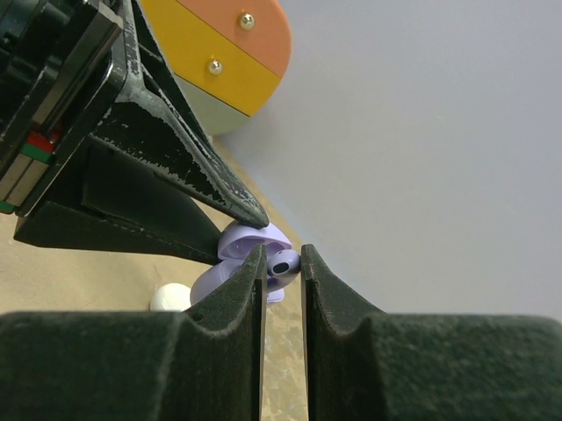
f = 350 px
Along the viewing direction, how far away is pixel (455, 163)? Measure in centimetres. Roughly is fine. Don't use digits.

Fifty-three centimetres.

What is the distance between the camera and pixel (69, 45)? Measure in centimetres. Roughly is fine. Don't use digits.

Nine centimetres.

Is pixel (470, 195) more in the foreground than pixel (237, 146)? Answer yes or no.

Yes.

